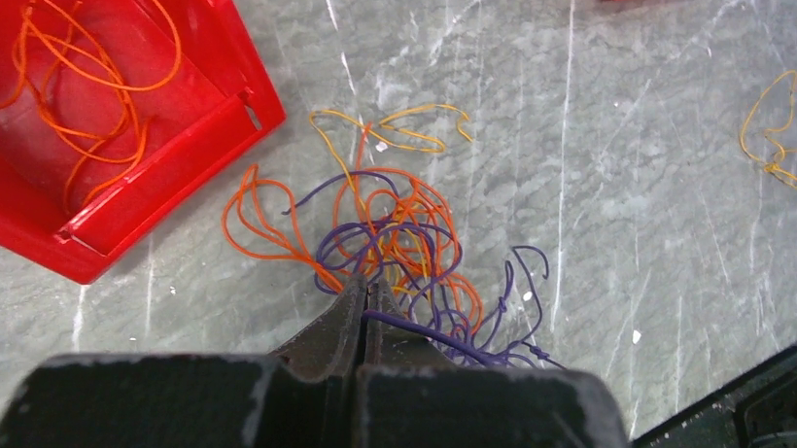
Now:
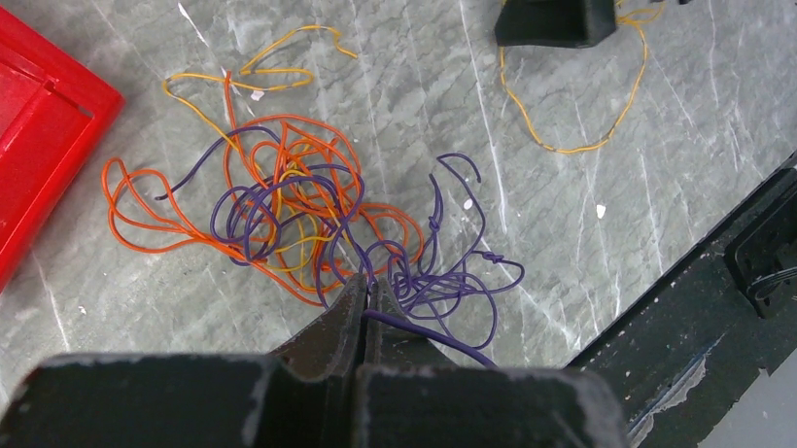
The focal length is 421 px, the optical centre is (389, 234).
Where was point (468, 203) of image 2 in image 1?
[528, 295]
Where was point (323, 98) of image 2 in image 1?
[434, 166]
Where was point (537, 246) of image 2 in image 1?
[575, 352]
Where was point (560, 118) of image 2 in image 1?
[621, 243]
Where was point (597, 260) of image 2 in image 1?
[623, 382]
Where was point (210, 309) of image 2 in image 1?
[282, 325]
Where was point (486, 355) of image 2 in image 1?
hidden
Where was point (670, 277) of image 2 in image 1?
[682, 417]
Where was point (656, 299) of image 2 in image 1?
[666, 435]
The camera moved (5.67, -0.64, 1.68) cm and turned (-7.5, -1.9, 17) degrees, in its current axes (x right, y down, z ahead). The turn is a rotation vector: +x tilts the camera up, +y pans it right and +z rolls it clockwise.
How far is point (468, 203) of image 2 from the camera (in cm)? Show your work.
In image 1: (528, 295)
Lens distortion: small
Without the rotation = (528, 295) rotated by (7.5, 1.9, -17) degrees = (547, 195)
Parallax in x = 547 - 468 = 79 px
Pixels from centre = 547 - 389 = 158 px
Depth = (focal length * move right - pixels from centre * move ahead) / parallax = (421 * 5.67 - 158 * 1.68) / 79 = (2387.07 - 265.44) / 79 = 2121.63 / 79 = 26.9 cm
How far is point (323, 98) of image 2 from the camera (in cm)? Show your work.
In image 1: (434, 166)
Lens distortion: small
Without the rotation = (434, 166) rotated by (7.5, 1.9, -17) degrees = (419, 96)
Parallax in x = 419 - 323 = 96 px
Pixels from centre = 419 - 389 = 30 px
Depth = (focal length * move right - pixels from centre * move ahead) / parallax = (421 * 5.67 - 30 * 1.68) / 96 = (2387.07 - 50.4) / 96 = 2336.67 / 96 = 24.3 cm
